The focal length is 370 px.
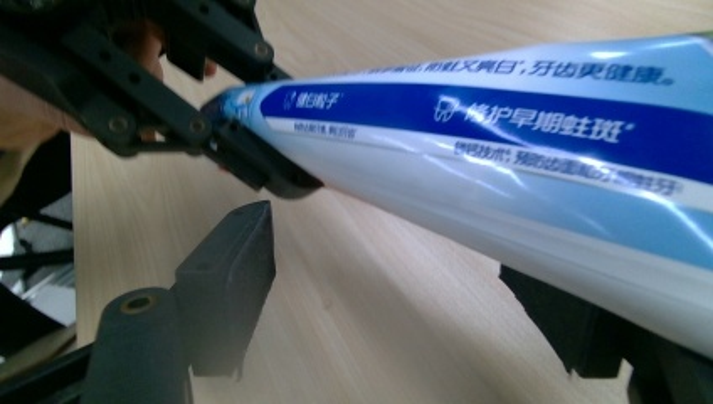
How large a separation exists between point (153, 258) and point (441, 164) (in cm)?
26.1

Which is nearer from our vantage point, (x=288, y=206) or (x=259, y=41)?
(x=259, y=41)

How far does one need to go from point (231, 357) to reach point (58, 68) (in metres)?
0.10

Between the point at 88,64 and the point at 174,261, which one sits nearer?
the point at 88,64

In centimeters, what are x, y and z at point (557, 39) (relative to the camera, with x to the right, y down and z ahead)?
(14.1, -11.3, 25.3)

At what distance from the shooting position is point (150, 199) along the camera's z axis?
0.981 ft

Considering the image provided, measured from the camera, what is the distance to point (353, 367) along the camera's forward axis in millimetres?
174

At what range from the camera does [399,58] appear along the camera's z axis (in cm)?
29.9

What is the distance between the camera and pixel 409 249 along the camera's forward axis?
0.20m

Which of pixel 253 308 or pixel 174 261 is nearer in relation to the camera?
pixel 253 308

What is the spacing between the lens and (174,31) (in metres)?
0.14

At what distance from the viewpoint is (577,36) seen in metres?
0.25

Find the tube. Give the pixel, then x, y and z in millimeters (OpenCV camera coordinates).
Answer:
(505, 159), at (21, -6, 50)

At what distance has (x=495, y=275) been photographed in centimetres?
17.7

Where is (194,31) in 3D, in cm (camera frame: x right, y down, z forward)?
(-6.0, -6.3, 13.5)

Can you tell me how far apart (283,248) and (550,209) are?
0.653 feet

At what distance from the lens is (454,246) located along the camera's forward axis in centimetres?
19.2

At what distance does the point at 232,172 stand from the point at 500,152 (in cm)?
10.8
